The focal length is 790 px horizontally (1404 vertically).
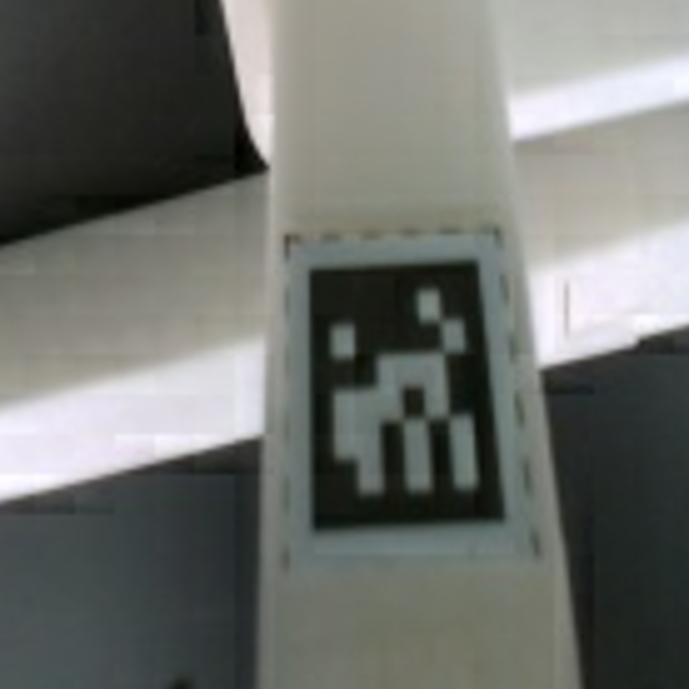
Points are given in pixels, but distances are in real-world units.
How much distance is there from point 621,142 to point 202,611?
0.186m

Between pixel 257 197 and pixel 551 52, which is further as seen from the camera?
pixel 257 197

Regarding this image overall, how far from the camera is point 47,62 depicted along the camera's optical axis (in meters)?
0.178

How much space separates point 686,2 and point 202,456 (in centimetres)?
15.5

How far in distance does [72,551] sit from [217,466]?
2.30 inches

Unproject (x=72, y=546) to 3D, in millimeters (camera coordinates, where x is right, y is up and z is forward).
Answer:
(-92, -38, 269)

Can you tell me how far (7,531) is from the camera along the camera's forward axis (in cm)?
26.3

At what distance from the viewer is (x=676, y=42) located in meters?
0.166

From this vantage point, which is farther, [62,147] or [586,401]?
[586,401]

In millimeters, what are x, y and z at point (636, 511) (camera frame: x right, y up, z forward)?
(100, -32, 269)

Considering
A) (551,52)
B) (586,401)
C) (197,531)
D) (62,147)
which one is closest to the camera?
(551,52)

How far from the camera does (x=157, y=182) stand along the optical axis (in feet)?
0.638

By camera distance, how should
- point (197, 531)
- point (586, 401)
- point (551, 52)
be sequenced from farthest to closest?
point (197, 531) > point (586, 401) > point (551, 52)

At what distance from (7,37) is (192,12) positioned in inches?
1.60

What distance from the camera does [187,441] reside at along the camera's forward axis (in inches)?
7.51

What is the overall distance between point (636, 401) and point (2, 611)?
0.725ft

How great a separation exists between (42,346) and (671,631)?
0.242 metres

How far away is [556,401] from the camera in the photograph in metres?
0.240

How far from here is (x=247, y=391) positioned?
0.183 meters

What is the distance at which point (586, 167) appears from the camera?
6.41 inches

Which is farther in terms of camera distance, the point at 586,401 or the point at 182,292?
the point at 586,401

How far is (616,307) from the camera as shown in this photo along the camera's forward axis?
0.567 ft

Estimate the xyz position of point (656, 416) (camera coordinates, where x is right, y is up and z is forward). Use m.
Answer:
(0.097, -0.013, 0.244)
